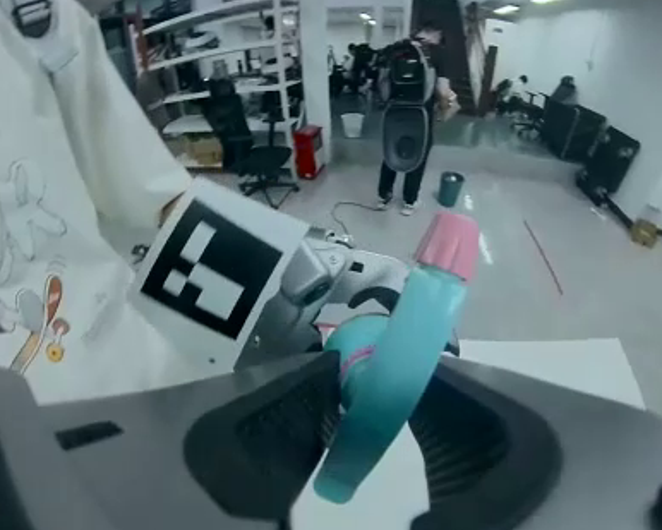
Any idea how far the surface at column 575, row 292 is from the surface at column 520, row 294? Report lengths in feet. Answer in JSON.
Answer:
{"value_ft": 1.8}
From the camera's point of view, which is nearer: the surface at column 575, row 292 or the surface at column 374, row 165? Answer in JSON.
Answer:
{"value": "surface at column 575, row 292"}
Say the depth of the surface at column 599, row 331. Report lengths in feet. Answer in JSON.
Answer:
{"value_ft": 4.2}
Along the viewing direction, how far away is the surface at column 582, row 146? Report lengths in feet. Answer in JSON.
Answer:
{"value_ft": 8.2}
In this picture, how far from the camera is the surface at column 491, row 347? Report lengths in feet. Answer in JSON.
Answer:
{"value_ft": 1.9}
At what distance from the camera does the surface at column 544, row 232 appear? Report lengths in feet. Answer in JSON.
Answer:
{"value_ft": 6.7}
